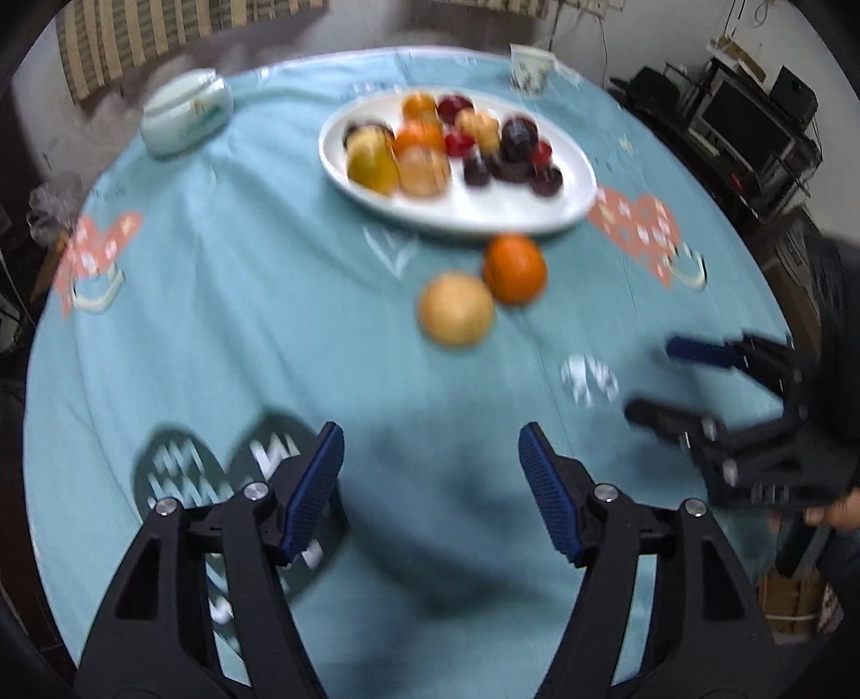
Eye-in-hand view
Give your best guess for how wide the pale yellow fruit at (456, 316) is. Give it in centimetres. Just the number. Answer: 4.6
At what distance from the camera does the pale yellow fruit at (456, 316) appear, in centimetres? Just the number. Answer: 18.0
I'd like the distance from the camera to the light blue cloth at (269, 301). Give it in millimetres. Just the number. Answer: 197
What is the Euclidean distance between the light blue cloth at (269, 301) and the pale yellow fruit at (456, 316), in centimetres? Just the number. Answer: 12.1
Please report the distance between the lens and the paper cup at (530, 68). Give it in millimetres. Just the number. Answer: 344
